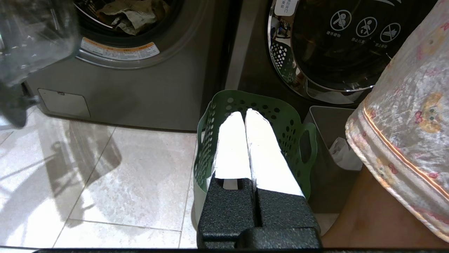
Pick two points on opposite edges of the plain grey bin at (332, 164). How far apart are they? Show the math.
True span: about 37.5 cm
Edge pixels: (329, 107), (335, 213)
Span in the image = sqrt((335 - 329)^2 + (213 - 107)^2) = 106 px
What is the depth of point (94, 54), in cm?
71.4
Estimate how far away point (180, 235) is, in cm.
67.8
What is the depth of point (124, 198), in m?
0.728
